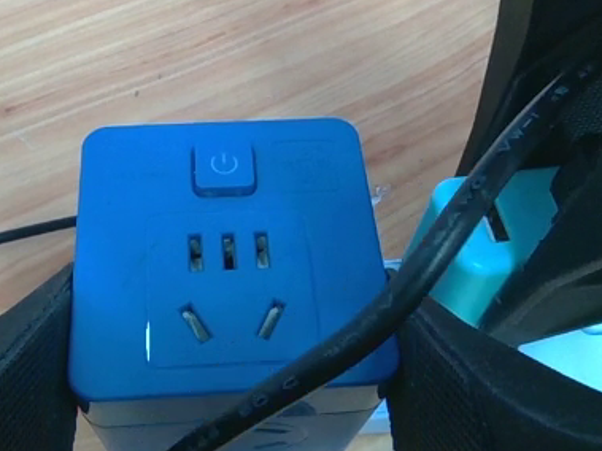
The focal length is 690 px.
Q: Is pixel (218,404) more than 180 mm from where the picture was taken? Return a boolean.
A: false
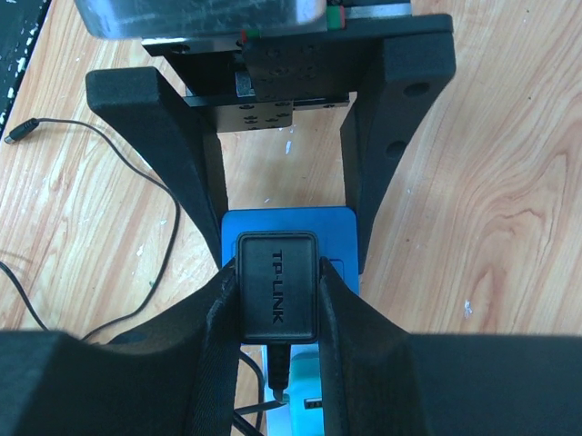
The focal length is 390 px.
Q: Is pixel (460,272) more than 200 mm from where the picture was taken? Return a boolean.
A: true
